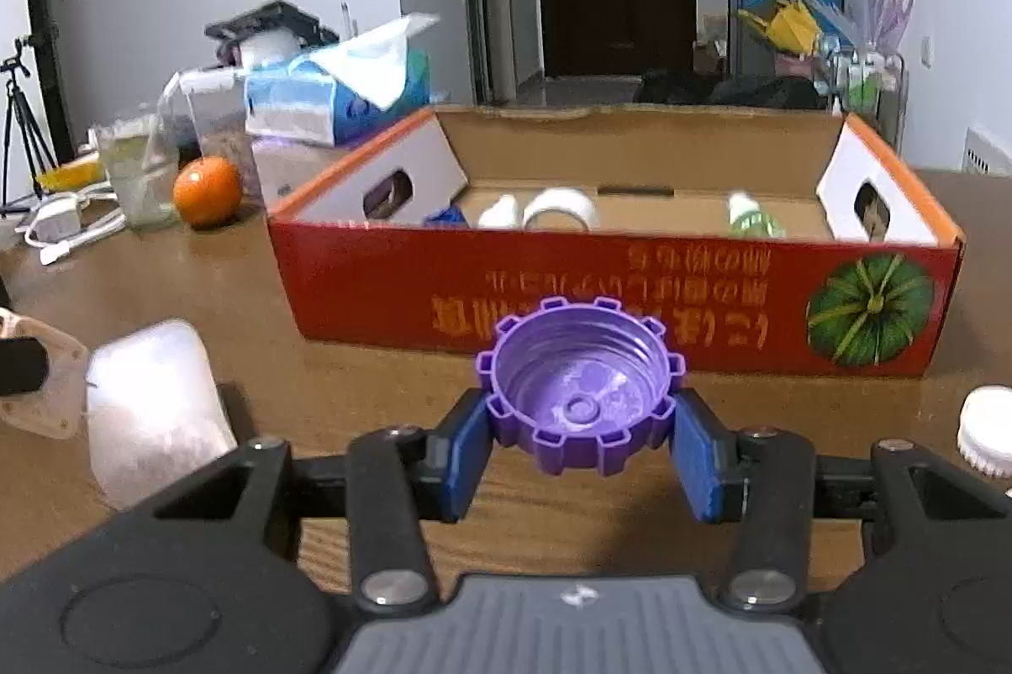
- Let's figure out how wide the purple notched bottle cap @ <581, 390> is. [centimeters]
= 4.5
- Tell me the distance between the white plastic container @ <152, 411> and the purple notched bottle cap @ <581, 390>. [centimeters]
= 17.8
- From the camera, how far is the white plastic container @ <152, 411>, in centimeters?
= 20.0
